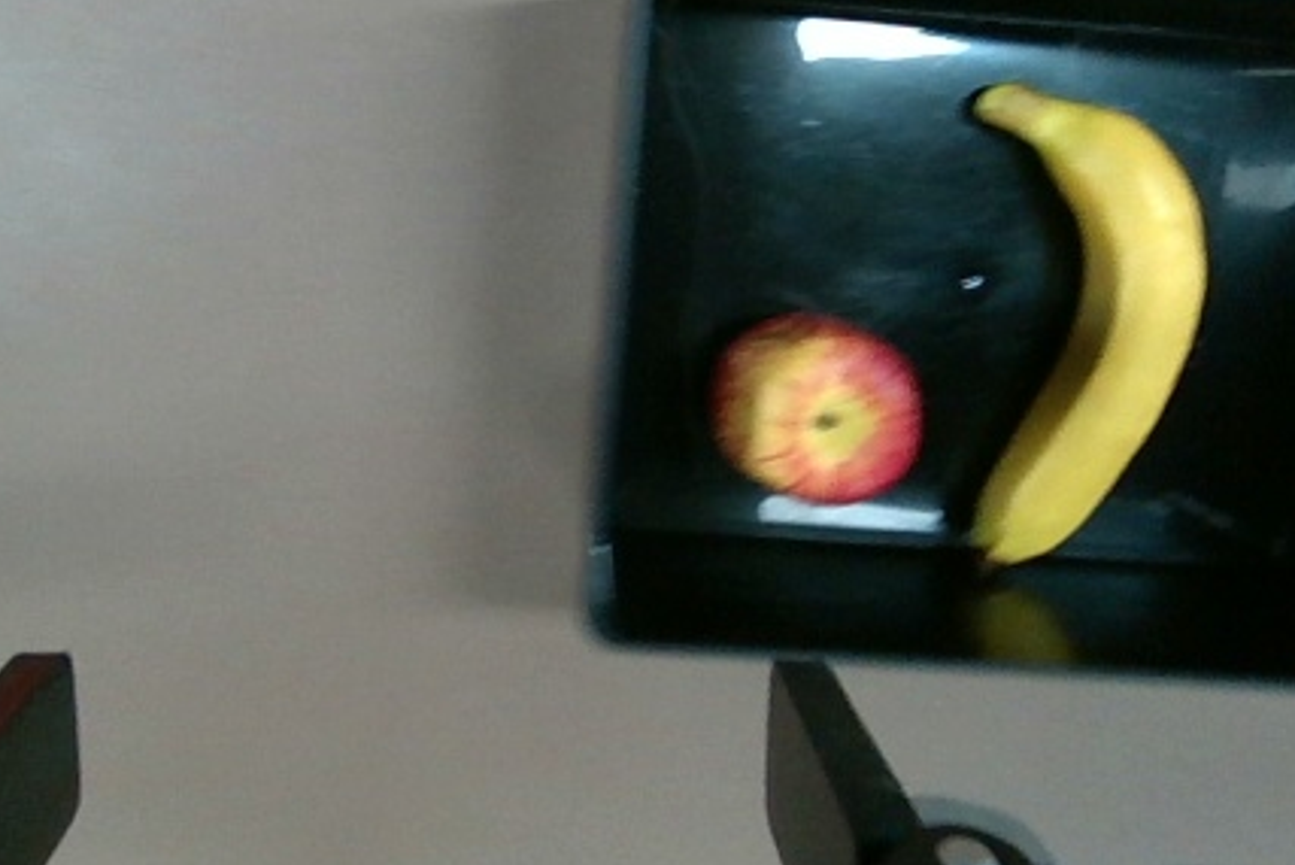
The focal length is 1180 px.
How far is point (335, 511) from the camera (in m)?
0.495
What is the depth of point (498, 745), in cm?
51.0
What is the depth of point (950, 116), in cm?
47.5
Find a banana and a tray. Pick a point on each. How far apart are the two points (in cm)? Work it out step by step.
Banana: pixel (1123, 180), depth ≈ 44.5 cm
Tray: pixel (811, 171), depth ≈ 47.7 cm
Offset across the image ≈ 11.1 cm
Depth offset = 47.7 − 44.5 = 3.2 cm
Straight-line distance = √(offset across the image² + depth offset²) = √(11.1² + 3.2²) = 11.6 cm
